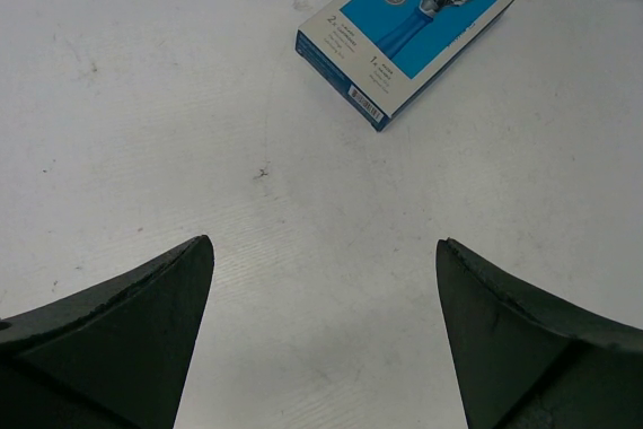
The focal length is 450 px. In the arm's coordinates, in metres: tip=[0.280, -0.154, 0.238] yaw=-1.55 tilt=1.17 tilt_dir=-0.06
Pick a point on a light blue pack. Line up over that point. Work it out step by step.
Light blue pack: at (394, 31)
Where the gripper would land: (287, 288)
Offset right in the picture ≈ 0.082 m
Offset up in the picture ≈ 0.223 m
Picture right, in the arm's axes = (cos(yaw), sin(yaw)) = (cos(-1.55), sin(-1.55)) = (0.021, -1.000)
Picture up, in the arm's axes = (-sin(yaw), cos(yaw)) = (1.000, 0.021)
Move = offset right · picture right + offset up · picture up = 0.082 · (0.021, -1.000) + 0.223 · (1.000, 0.021) = (0.225, -0.077) m
Target = tip + move = (0.280, -0.154) + (0.225, -0.077) = (0.505, -0.231) m
Distance to move = √(0.225² + (-0.077)²) = 0.238 m
Lined up before moving (within 0.02 m)? 0.238 ≥ 0.02, so no
